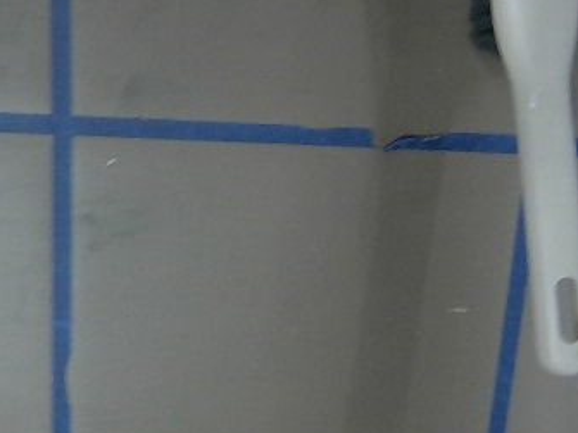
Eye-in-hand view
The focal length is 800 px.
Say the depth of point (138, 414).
41.2 centimetres.
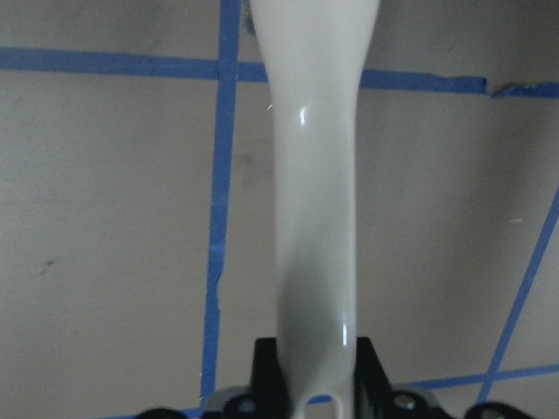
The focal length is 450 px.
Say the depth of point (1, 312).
26.4 centimetres.
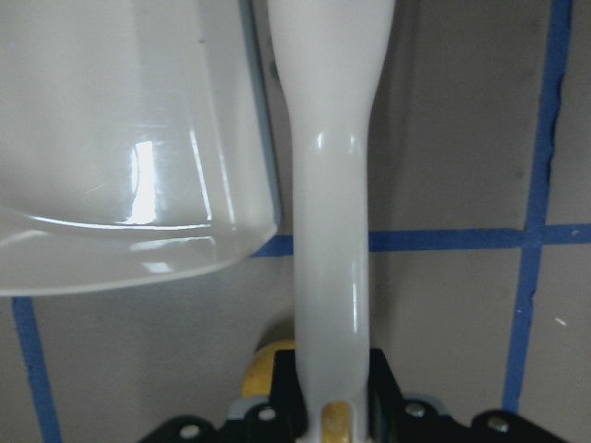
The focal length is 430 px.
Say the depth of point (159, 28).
16.7 centimetres.
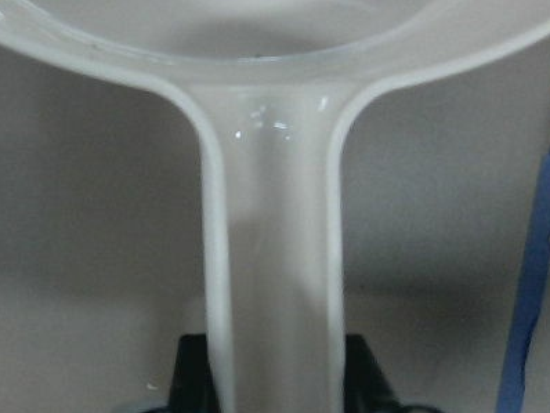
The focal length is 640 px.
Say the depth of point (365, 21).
18.5 centimetres.
